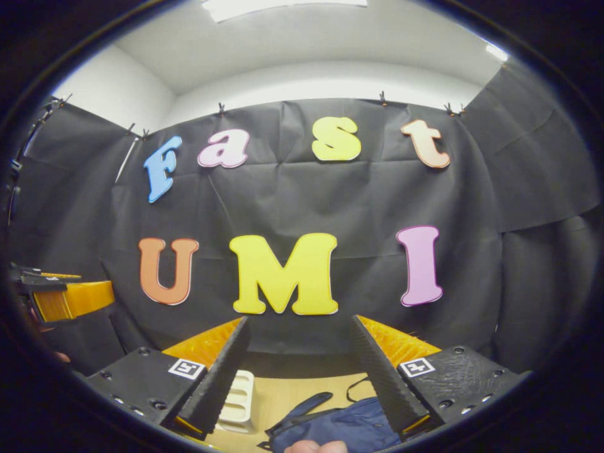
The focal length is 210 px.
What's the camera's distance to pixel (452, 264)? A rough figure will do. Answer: Approximately 60 centimeters.
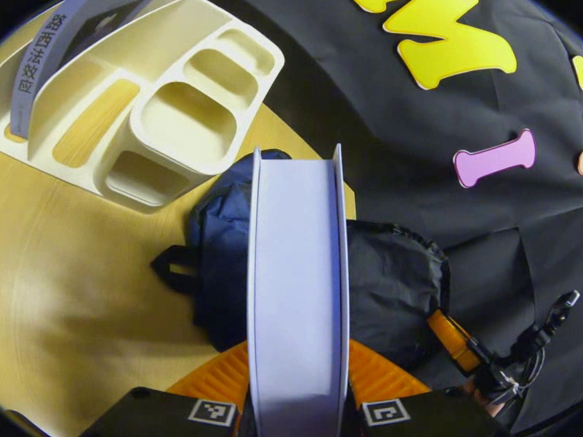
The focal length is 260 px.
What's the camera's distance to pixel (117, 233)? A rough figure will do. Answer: Approximately 24 centimeters.
